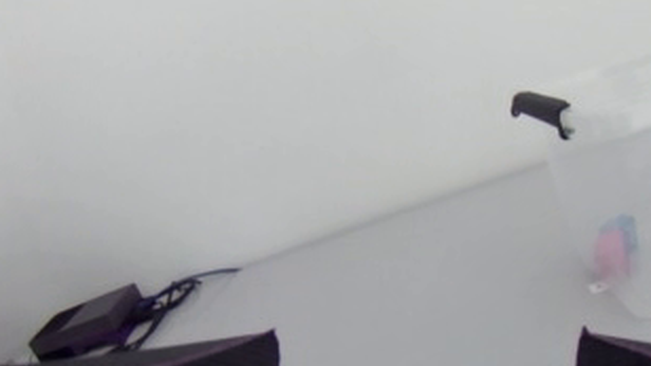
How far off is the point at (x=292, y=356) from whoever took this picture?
Close to 48.3 cm.
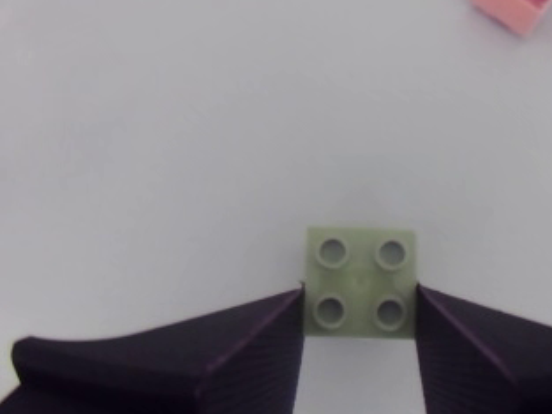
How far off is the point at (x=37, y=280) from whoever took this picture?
Close to 15.6 cm.
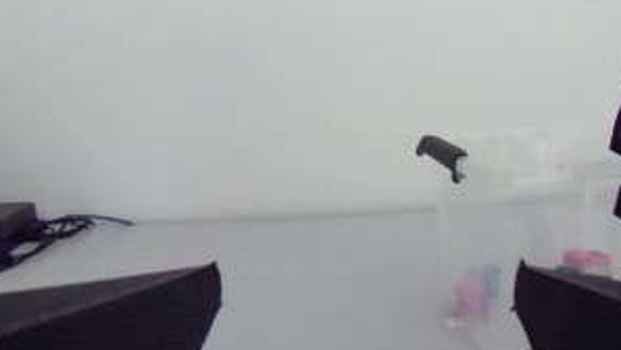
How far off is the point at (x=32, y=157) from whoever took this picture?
Close to 80.0 cm.
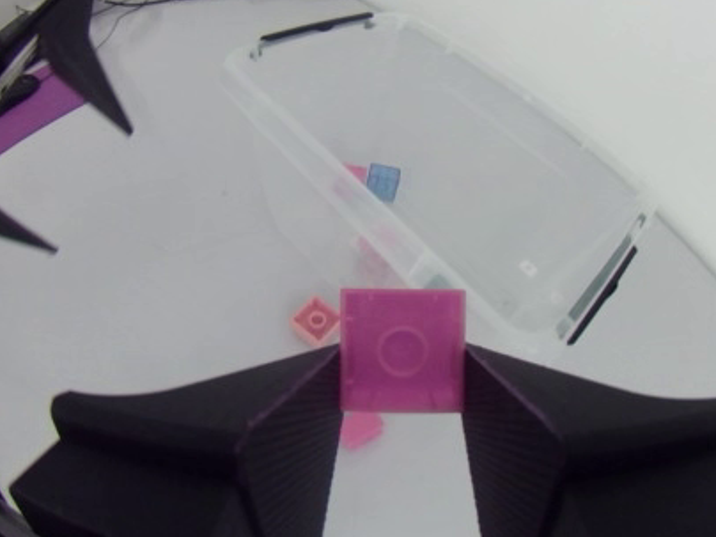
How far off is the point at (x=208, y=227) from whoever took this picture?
Close to 38.5 cm.
